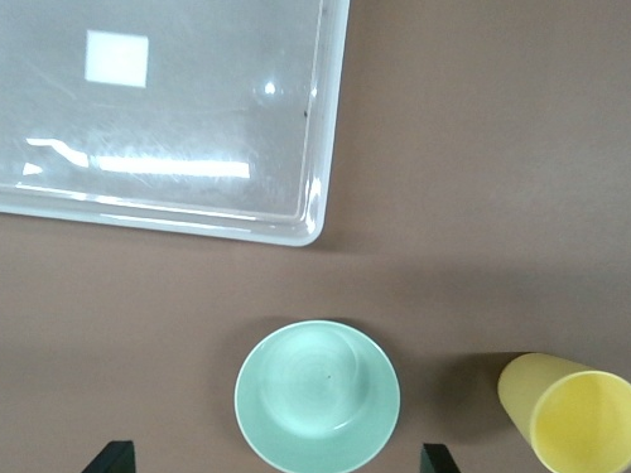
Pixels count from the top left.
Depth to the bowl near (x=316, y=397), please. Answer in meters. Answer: 0.397 m
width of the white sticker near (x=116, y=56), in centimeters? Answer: 4.5 cm
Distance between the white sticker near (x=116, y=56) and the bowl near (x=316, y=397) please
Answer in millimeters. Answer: 303 mm
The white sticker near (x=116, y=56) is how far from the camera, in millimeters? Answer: 360 mm
